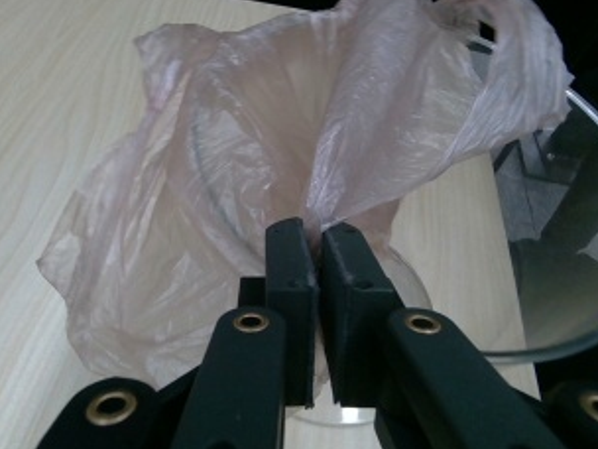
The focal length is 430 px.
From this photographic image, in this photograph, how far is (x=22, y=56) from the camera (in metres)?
0.390

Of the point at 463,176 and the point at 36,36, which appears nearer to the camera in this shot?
the point at 463,176

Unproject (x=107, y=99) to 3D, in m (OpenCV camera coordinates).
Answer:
(-0.173, -0.112, 0.372)

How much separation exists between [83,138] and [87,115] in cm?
2.9

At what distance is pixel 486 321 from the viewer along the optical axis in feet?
0.986

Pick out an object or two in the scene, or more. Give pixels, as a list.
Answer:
- film (248, 136)

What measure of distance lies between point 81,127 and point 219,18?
0.693ft

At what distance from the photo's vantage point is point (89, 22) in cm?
43.3

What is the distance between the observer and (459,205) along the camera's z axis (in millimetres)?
357

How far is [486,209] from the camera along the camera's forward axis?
14.14 inches

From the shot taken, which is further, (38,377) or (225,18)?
(225,18)

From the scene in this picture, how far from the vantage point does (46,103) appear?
0.359 metres

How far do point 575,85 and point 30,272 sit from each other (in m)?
0.496

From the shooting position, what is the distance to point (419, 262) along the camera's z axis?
0.320 meters

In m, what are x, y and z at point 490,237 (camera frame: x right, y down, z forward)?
(0.149, 0.010, 0.343)

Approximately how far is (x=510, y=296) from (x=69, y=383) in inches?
11.68

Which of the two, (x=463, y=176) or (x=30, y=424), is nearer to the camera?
(x=30, y=424)

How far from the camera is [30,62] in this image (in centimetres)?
38.7
